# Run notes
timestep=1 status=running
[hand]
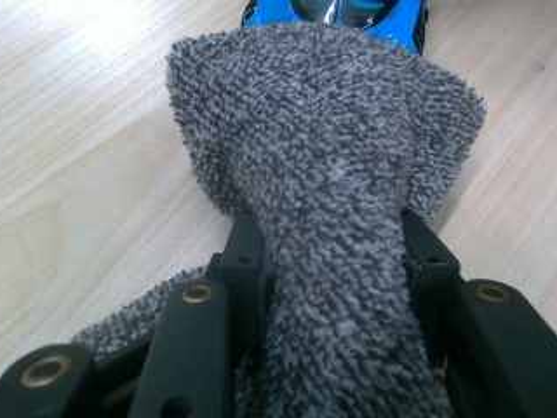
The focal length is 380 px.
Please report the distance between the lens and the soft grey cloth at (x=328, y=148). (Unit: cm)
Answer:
Roughly 8.2 centimeters.
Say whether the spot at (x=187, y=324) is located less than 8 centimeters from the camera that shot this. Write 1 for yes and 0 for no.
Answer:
1
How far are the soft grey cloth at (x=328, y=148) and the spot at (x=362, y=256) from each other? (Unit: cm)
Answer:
Roughly 2.5 centimeters.
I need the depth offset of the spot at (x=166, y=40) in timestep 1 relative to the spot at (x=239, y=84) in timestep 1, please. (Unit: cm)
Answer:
Roughly 8.0 centimeters.
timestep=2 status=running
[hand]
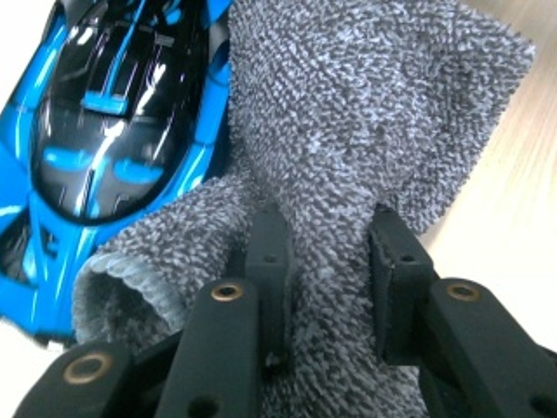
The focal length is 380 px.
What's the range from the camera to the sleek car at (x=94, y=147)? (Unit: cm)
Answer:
Roughly 10.8 centimeters.
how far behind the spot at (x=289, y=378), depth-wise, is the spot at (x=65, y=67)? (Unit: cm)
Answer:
Roughly 3.0 centimeters.
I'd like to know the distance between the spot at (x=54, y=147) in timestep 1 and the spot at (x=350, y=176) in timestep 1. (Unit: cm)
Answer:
Roughly 12.4 centimeters.
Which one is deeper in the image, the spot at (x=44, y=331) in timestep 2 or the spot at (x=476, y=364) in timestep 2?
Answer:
The spot at (x=44, y=331) in timestep 2.
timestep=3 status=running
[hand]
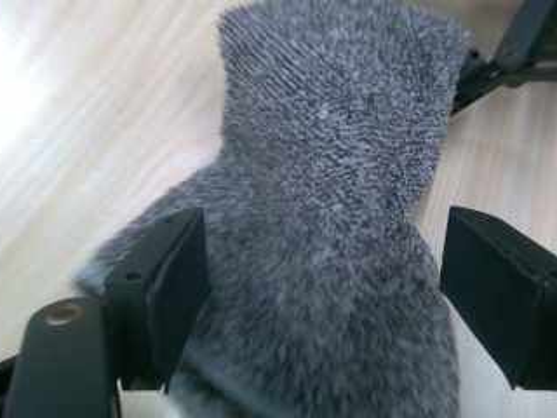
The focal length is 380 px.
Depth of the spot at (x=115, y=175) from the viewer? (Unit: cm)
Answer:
Roughly 15.7 centimeters.
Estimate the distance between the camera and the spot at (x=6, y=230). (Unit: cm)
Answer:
Roughly 14.5 centimeters.
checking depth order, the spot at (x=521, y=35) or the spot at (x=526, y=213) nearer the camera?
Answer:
The spot at (x=521, y=35).
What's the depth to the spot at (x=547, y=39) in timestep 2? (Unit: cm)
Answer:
Roughly 18.5 centimeters.
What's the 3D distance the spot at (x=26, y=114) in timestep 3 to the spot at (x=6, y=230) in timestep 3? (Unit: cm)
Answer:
Roughly 5.5 centimeters.
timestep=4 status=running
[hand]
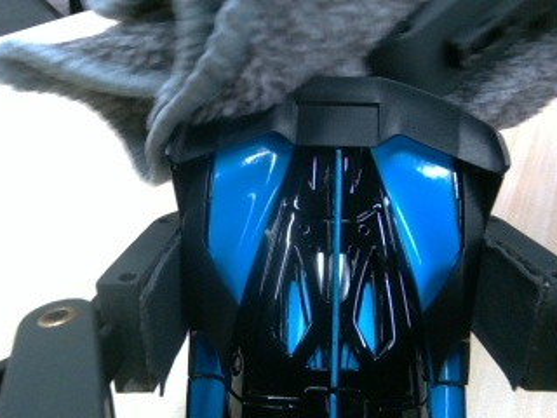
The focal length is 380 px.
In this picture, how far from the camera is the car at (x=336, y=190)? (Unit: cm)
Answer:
Roughly 7.8 centimeters.
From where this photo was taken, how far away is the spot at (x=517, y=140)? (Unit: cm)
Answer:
Roughly 33.3 centimeters.
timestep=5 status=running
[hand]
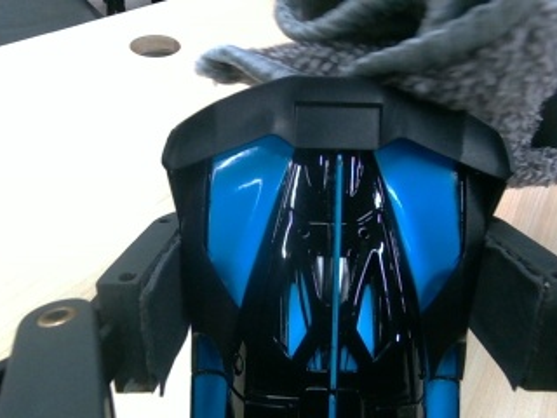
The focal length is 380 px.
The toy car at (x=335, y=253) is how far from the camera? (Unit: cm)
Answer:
Roughly 7.1 centimeters.
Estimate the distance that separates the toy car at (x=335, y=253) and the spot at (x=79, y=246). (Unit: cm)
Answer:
Roughly 19.5 centimeters.
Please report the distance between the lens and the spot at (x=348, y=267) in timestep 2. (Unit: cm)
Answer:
Roughly 8.3 centimeters.
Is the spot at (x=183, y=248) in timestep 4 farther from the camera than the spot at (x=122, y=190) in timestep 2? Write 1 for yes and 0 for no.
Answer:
0
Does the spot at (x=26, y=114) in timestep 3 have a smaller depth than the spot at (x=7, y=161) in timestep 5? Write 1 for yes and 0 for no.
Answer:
1
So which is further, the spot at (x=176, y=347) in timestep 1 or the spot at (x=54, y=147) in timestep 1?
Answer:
The spot at (x=54, y=147) in timestep 1.
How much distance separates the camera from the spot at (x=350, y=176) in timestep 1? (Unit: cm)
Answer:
Roughly 8.0 centimeters.
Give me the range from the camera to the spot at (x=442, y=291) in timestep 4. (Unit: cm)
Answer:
Roughly 7.2 centimeters.
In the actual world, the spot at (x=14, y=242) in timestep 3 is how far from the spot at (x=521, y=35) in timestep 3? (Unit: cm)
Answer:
Roughly 20.4 centimeters.
